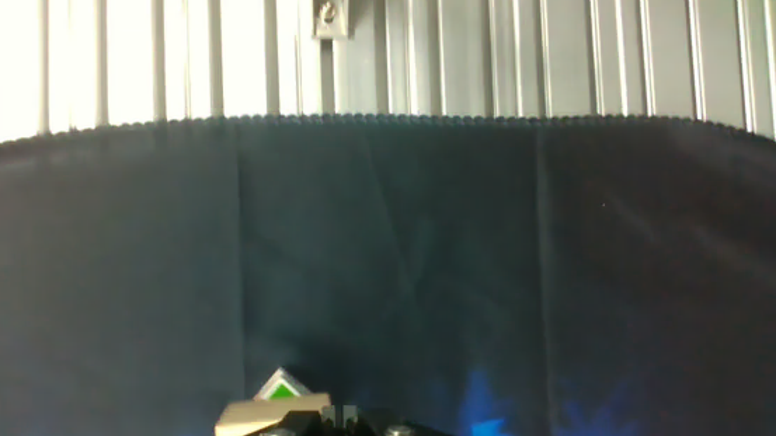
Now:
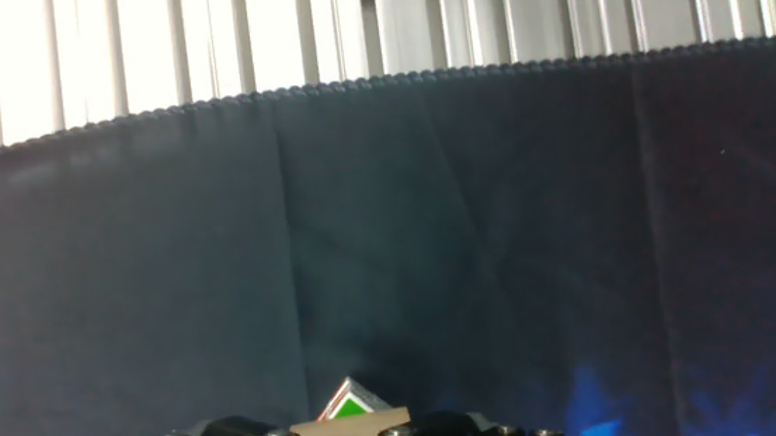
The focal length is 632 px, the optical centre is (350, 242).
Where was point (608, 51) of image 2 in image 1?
[519, 113]
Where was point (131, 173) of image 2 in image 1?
[106, 175]
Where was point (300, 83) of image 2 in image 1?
[263, 113]
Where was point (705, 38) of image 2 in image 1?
[598, 110]
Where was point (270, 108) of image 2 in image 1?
[234, 131]
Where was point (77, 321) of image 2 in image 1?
[46, 301]
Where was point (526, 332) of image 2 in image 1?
[434, 340]
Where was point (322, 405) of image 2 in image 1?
[256, 388]
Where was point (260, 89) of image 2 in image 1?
[227, 114]
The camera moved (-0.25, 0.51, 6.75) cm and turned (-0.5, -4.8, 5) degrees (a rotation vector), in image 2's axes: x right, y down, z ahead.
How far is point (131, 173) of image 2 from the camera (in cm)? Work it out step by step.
Match in image 1: (106, 175)
Lens distortion: small
Corrected for the turn = (106, 175) rotated by (0.5, 4.8, -5) degrees = (160, 190)
Shift in x = 160 - 131 = 29 px
Pixels from centre = 160 - 350 = -190 px
Depth = (focal length * move right - pixels from centre * move ahead) / shift = (632 * (-0.25) - (-190) * 6.75) / 29 = (-158 - (-1282.5)) / 29 = 1124.5 / 29 = 38.8 cm
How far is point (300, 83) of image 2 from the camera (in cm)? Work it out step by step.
Match in image 1: (263, 113)
Lens distortion: small
Corrected for the turn = (263, 113) rotated by (0.5, 4.8, -5) degrees = (305, 114)
Shift in y = 114 - 83 = 31 px
Pixels from centre = 114 - 242 = -128 px
Depth = (focal length * move down - pixels from centre * move ahead) / shift = (632 * 0.51 - (-128) * 6.75) / 31 = (322.32 - (-864)) / 31 = 1186.32 / 31 = 38.3 cm
